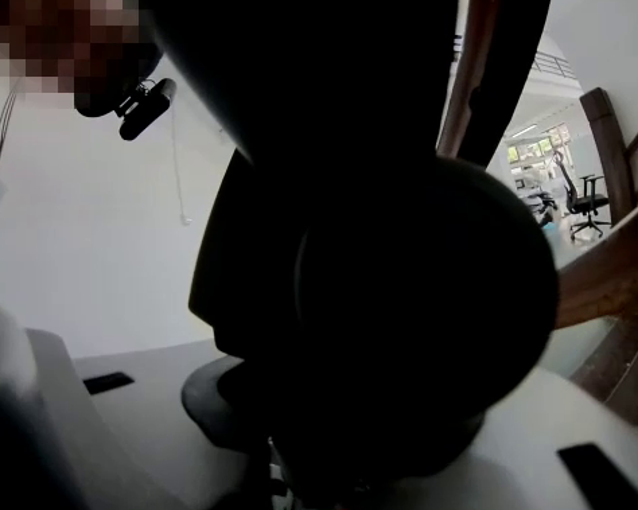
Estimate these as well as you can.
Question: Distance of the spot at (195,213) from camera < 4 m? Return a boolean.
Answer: true

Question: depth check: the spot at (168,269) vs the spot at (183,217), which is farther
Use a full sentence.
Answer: Depth comparison of the spot at (168,269) and the spot at (183,217): the farther is the spot at (183,217).

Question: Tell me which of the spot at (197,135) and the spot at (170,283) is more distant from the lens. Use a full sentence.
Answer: In terms of distance to the camera, between the spot at (197,135) and the spot at (170,283) the larger belongs to the spot at (197,135).

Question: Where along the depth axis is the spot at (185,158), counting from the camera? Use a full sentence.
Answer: The spot at (185,158) has a depth from the camera of 1.6 m.

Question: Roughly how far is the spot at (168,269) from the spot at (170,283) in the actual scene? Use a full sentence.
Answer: The spot at (168,269) and the spot at (170,283) sit about 0.1 m from each other.

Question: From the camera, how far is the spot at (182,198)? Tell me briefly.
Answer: The spot at (182,198) is at a depth of 1.5 m.

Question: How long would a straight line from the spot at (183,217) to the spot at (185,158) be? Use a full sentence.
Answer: The distance from the spot at (183,217) to the spot at (185,158) is 0.6 m.

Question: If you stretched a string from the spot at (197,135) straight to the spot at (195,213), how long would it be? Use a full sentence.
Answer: The estimated distance from the spot at (195,213) to the spot at (197,135) is 0.9 m.

